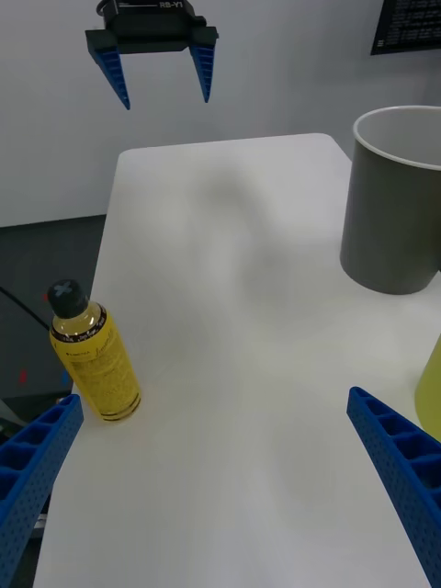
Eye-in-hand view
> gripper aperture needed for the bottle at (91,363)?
Just about 6.1 centimeters.
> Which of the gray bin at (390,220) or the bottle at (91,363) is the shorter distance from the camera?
Should be the bottle.
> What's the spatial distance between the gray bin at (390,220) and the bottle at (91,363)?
The distance is about 41.8 centimeters.
